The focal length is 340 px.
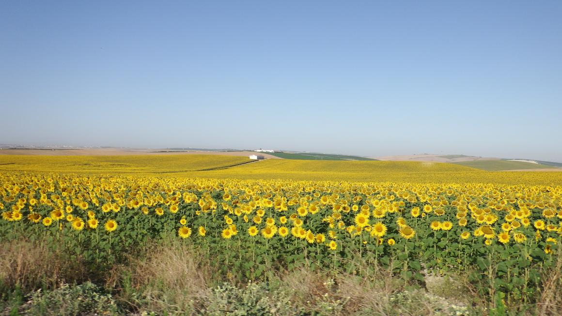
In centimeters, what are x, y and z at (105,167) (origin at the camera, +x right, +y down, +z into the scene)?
(-2553, 134, 4916)

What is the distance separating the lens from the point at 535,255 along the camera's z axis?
5.18m

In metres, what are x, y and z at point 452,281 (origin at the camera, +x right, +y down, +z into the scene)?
(2.72, 1.96, 5.38)

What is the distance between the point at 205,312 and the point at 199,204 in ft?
14.6

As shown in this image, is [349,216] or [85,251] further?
[349,216]

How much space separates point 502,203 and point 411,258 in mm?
4144

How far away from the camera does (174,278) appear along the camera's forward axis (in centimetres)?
508

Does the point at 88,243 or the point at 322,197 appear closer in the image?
the point at 88,243

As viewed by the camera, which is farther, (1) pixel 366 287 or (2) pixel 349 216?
(2) pixel 349 216

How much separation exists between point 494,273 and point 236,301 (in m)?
3.84

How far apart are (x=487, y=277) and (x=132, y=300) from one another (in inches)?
206

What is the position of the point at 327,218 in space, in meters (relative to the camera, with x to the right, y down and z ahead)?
(0.93, 1.21, 6.79)

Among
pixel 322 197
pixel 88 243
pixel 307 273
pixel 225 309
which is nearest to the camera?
pixel 225 309

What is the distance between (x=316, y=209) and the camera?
7148 millimetres

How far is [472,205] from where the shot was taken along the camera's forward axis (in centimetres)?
814

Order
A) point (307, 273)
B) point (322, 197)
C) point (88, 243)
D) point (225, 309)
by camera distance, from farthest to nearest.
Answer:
point (322, 197), point (88, 243), point (307, 273), point (225, 309)

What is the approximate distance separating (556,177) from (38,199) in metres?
43.6

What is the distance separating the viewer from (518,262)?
5078 millimetres

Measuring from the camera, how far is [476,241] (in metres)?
6.20

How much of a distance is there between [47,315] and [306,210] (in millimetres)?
4706

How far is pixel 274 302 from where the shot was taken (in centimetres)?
446

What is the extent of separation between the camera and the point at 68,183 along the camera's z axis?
13023 mm

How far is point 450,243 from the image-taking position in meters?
6.21
